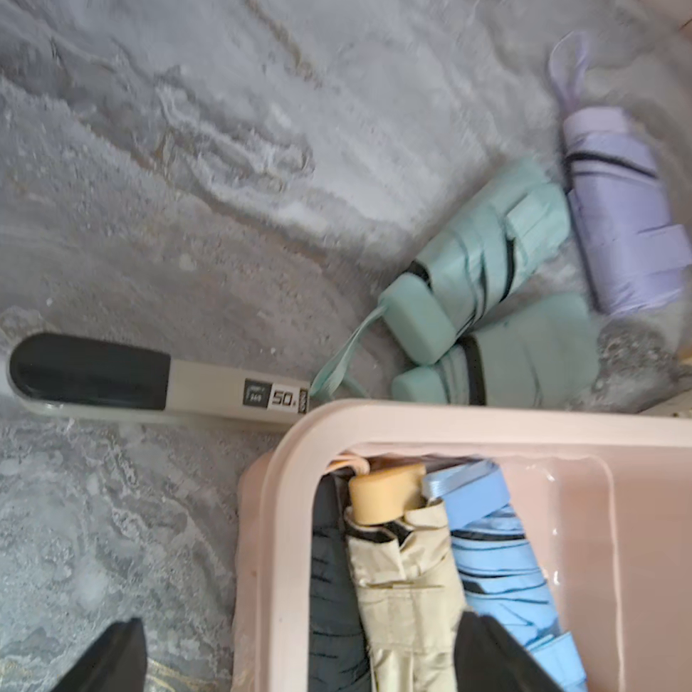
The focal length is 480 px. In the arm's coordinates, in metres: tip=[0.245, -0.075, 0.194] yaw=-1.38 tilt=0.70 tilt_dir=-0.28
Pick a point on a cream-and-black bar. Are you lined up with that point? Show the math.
Cream-and-black bar: pixel (73, 377)
Where the gripper would land if lowered straight down: (181, 511)
Gap right in the image: about -0.053 m
Gap up in the image: about 0.061 m
Image right, in the arm's axes = (cos(yaw), sin(yaw)) = (cos(-1.38), sin(-1.38)) = (0.190, -0.982)
Image up, in the arm's axes = (-sin(yaw), cos(yaw)) = (0.982, 0.190)
Move = gap right * image right + gap up * image up = -0.053 * (0.190, -0.982) + 0.061 * (0.982, 0.190) = (0.050, 0.064) m
Goal = tip + move = (0.245, -0.075) + (0.050, 0.064) = (0.295, -0.011) m
Distance to move = sqrt(0.050^2 + 0.064^2) = 0.081 m
Lined up (within 0.02 m)? 0.081 >= 0.02, so no
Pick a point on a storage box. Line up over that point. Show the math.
Storage box: pixel (676, 517)
Where the gripper would land if lowered straight down: (181, 511)
Gap right in the image: about 0.287 m
Gap up in the image: about -0.008 m
Image right, in the arm's axes = (cos(yaw), sin(yaw)) = (cos(-1.38), sin(-1.38)) = (0.190, -0.982)
Image up, in the arm's axes = (-sin(yaw), cos(yaw)) = (0.982, 0.190)
Move = gap right * image right + gap up * image up = 0.287 * (0.190, -0.982) + (-0.008) * (0.982, 0.190) = (0.047, -0.283) m
Goal = tip + move = (0.245, -0.075) + (0.047, -0.283) = (0.292, -0.358) m
Distance to move = sqrt(0.047^2 + (-0.283)^2) = 0.287 m
Lined up to begin with (within 0.02 m)? 0.287 >= 0.02, so no
